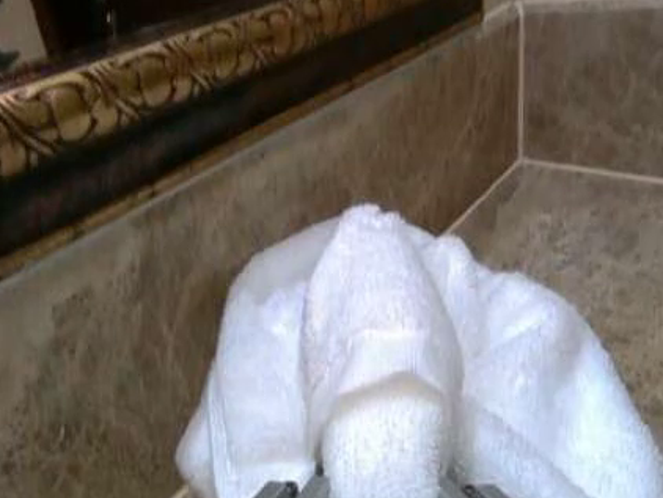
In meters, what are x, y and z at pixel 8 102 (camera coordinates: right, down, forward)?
(-0.118, -0.040, 0.195)

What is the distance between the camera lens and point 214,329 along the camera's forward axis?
28.0 cm

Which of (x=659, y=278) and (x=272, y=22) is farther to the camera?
(x=659, y=278)

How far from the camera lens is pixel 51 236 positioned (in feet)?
0.710

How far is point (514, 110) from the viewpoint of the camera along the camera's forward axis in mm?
519

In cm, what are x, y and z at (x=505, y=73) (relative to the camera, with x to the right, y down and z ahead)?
(16.5, -12.4, 49.2)

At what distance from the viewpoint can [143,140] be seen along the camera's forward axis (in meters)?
0.237

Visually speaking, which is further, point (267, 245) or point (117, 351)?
point (267, 245)

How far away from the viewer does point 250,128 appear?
28.4cm

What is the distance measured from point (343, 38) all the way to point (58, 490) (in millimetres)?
238

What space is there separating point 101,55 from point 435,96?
0.856 ft

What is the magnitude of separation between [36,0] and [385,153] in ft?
3.460

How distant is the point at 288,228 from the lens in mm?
309

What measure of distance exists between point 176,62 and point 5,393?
128 millimetres

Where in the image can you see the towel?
[379,377]

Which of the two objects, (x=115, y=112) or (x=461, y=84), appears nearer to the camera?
(x=115, y=112)

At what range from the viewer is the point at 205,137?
263 millimetres

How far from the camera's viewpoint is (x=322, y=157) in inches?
12.83
